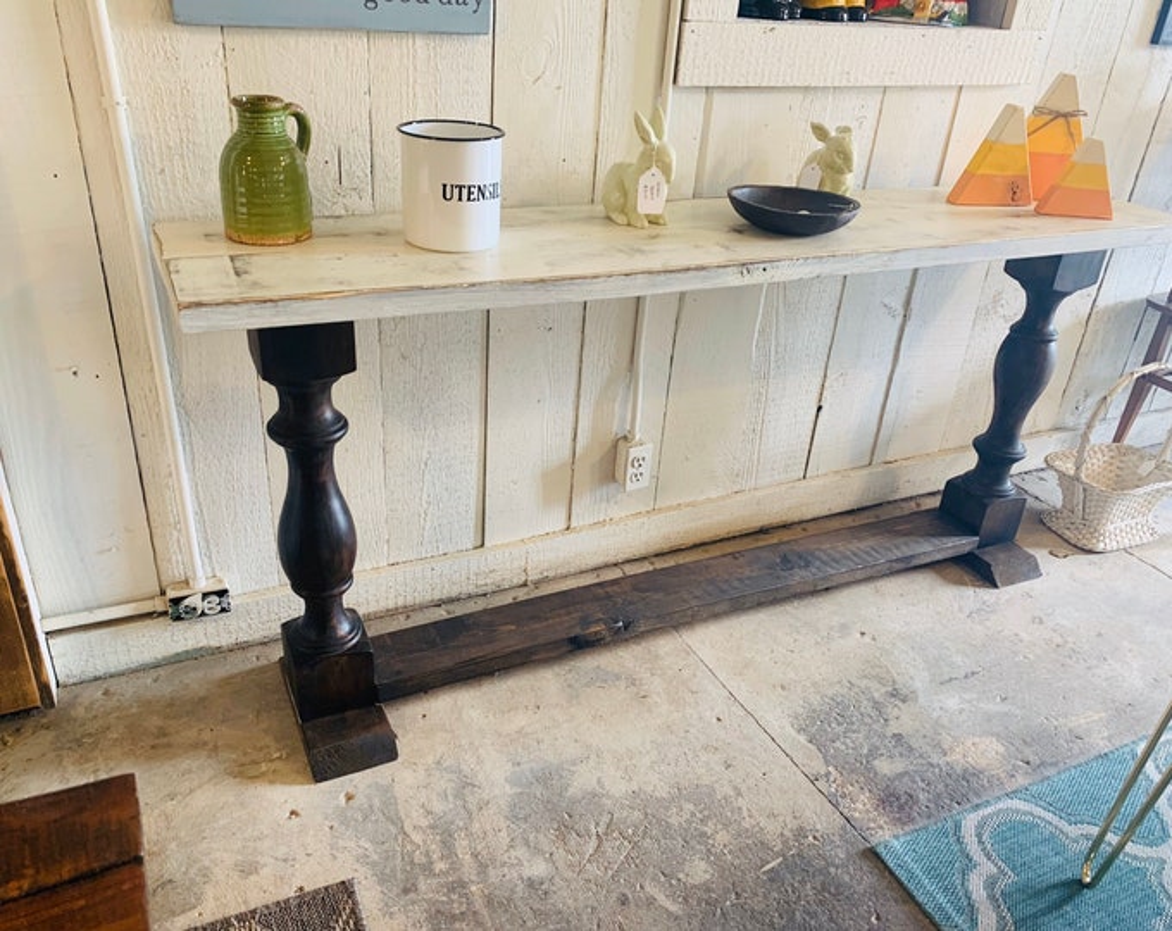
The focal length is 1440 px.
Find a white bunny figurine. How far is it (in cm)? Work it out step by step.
Position in the image: (638, 173)
Endpoints: (621, 224), (662, 111)
Size in pixels = √((662 - 621)² + (224 - 111)²) = 120 px
Actual size ≈ 20.0 cm
Depth = focal length × actual size / size in pixels = 1440 × 20.0 / 120 = 240.0 cm
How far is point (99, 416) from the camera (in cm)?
235.8
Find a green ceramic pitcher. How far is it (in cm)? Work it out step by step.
Position in the image: (266, 173)
Endpoints: (264, 93), (268, 243)
Size in pixels = √((268 - 264)² + (243 - 93)²) = 150 px
Actual size ≈ 21.9 cm
Depth = focal length × actual size / size in pixels = 1440 × 21.9 / 150 = 210.2 cm
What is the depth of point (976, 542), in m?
3.086
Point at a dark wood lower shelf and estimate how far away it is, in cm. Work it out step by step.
Position in the image: (655, 599)
Endpoints: (376, 666), (971, 531)
Size in pixels = √((971 - 376)² + (666 - 531)²) = 610 px
Actual size ≈ 117.7 cm
Depth = focal length × actual size / size in pixels = 1440 × 117.7 / 610 = 277.8 cm
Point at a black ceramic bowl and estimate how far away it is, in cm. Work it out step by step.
Position in the image: (791, 209)
Endpoints: (729, 200), (857, 212)
Size in pixels = √((857 - 729)² + (212 - 200)²) = 129 px
Actual size ≈ 21.9 cm
Depth = focal length × actual size / size in pixels = 1440 × 21.9 / 129 = 244.5 cm
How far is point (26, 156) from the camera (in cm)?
214.4
